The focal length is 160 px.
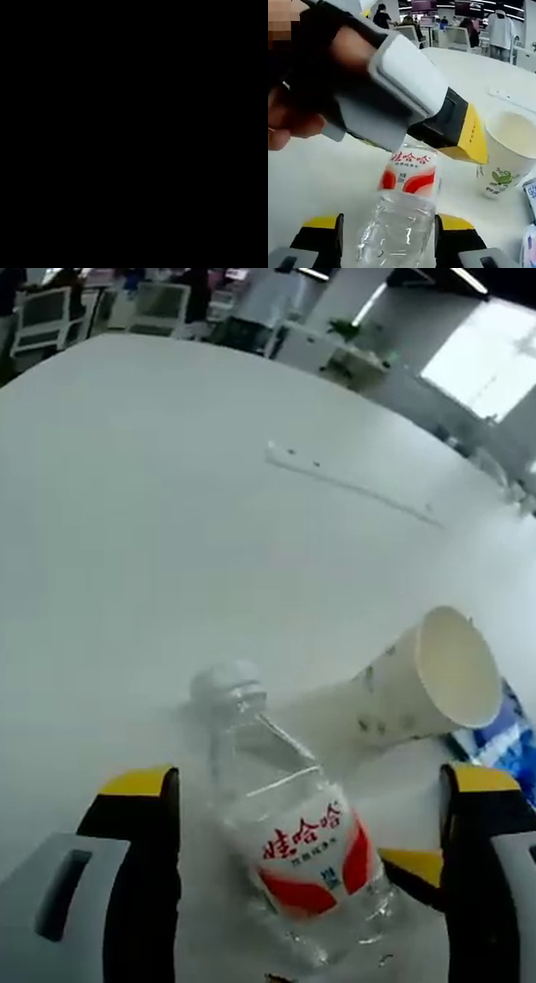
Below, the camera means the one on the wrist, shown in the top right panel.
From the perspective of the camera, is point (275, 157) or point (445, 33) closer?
point (275, 157)

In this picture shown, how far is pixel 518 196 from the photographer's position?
14.5 cm

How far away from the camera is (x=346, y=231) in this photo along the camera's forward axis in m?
0.132

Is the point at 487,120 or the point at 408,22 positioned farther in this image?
the point at 408,22

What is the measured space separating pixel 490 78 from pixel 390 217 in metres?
0.523

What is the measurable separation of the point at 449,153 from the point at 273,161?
295 mm

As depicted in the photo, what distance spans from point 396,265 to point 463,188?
11.5cm

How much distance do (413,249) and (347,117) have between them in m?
0.096

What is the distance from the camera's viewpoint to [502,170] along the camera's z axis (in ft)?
0.382

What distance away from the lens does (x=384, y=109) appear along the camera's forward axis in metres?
0.063

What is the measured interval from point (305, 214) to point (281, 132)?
128 millimetres

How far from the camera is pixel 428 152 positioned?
0.463ft

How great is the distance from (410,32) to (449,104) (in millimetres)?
2809

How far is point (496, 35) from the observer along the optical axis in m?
1.755

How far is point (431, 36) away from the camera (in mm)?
3025

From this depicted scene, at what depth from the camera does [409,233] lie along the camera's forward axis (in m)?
0.094

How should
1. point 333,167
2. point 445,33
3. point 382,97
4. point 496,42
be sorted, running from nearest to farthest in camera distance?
point 382,97
point 333,167
point 496,42
point 445,33

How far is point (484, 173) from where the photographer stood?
0.455 feet

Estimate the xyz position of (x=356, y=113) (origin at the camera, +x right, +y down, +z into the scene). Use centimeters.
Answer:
(-1.9, -0.9, 6.3)

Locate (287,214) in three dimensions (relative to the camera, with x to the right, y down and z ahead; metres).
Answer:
(-0.145, 0.100, 0.142)

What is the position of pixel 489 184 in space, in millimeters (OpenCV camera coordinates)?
(91, 49, 138)

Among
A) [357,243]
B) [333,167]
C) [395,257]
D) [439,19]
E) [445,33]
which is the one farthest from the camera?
[439,19]

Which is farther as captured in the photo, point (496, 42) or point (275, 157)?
point (496, 42)
